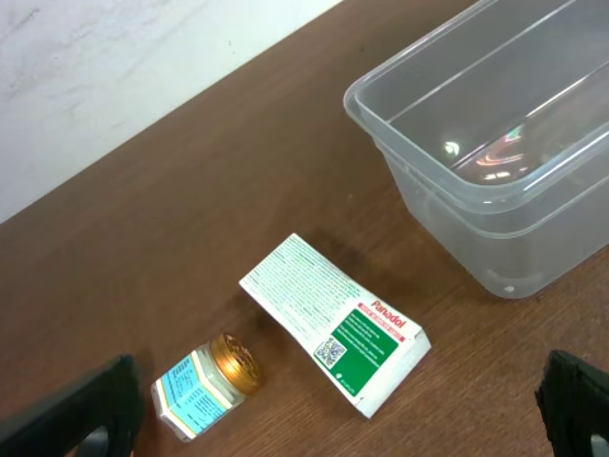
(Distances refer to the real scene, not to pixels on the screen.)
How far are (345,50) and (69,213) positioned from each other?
390mm

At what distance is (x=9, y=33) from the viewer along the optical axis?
19.34 inches

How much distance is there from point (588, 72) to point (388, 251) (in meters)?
0.22

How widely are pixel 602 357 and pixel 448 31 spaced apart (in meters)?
0.20

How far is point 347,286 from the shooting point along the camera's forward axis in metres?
0.24

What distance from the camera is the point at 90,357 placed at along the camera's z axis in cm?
34.2

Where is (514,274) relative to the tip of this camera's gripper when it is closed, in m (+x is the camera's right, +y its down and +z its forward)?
(0.100, -0.010, 0.108)

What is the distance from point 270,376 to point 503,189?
175mm

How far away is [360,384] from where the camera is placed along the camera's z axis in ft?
0.66

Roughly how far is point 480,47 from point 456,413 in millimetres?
225

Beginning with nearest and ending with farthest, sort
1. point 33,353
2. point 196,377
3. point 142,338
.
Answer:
1. point 196,377
2. point 142,338
3. point 33,353

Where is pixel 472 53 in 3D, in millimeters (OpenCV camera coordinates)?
(111, -116, 262)

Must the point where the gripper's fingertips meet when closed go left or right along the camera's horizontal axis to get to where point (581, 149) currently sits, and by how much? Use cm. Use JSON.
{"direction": "right", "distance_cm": 10.4}

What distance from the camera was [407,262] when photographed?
10.41 inches

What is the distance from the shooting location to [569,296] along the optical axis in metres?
0.20

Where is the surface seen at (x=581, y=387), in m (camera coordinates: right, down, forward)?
(0.054, 0.031, 0.074)

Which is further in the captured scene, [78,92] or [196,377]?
[78,92]

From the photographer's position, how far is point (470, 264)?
9.07 inches

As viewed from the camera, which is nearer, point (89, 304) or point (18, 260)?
point (89, 304)

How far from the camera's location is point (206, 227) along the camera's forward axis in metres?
0.39

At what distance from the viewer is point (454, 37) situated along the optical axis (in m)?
0.25

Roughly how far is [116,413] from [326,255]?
0.717 feet

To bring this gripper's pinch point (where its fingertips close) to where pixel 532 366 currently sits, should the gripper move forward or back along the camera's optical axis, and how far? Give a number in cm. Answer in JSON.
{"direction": "forward", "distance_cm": 9.8}

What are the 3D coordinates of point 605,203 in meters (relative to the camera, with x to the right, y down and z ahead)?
(0.149, -0.012, 0.188)

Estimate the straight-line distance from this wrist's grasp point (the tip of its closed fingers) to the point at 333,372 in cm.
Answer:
12.1

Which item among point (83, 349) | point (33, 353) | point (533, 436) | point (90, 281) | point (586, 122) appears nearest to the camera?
point (533, 436)

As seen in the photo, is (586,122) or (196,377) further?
(586,122)
